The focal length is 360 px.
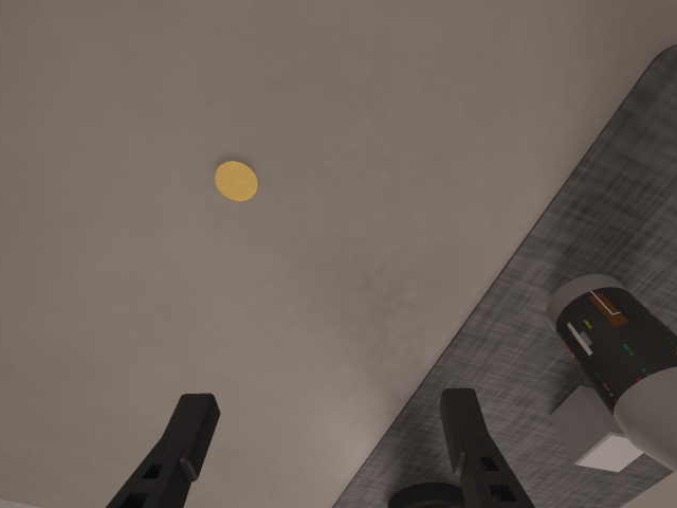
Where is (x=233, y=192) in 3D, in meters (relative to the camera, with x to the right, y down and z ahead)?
(-0.059, -0.035, 0.212)

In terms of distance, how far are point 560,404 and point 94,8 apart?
417 millimetres

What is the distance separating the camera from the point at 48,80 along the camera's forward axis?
187 millimetres

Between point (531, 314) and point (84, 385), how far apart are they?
0.35 m

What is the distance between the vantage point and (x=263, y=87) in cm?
18.4

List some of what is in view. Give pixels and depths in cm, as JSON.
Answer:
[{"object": "bottle", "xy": [665, 395], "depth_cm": 16.3}, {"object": "block", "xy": [592, 432], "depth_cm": 27.3}, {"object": "coin", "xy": [236, 180], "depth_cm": 20.8}]

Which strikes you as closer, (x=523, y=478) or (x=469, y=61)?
(x=469, y=61)

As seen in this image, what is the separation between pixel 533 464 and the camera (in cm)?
36.3

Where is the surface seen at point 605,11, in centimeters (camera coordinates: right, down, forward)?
(12.6, -11.4, 16.1)

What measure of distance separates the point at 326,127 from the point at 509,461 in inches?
14.71

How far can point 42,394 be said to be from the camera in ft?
1.02

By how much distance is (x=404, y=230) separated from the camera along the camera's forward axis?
0.23m

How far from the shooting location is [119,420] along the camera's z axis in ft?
1.08

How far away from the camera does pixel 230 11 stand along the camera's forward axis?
168mm

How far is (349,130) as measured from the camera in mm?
194

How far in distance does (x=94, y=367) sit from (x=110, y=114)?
7.81 inches

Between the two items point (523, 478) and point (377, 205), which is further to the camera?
point (523, 478)
